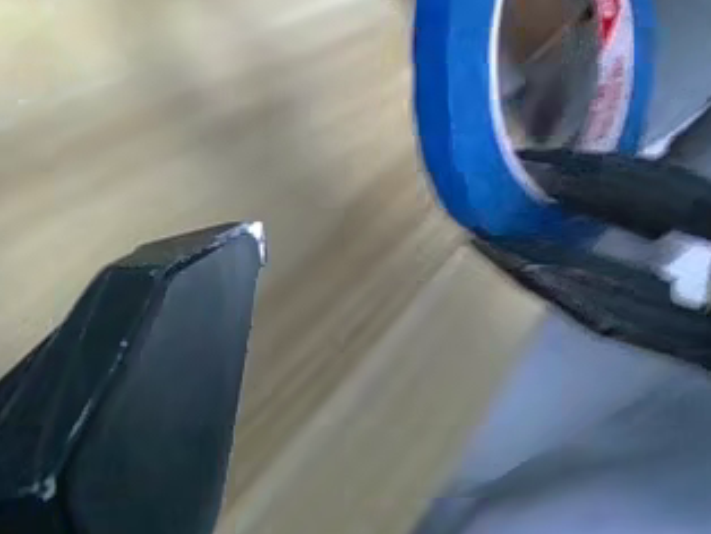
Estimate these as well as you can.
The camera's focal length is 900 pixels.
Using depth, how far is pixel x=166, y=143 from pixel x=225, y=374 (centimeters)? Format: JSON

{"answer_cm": 24.0}

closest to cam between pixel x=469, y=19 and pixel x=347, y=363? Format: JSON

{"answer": "pixel x=469, y=19"}

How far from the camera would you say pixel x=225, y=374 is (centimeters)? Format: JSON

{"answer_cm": 9.7}

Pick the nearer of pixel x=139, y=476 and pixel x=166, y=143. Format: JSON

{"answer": "pixel x=139, y=476"}

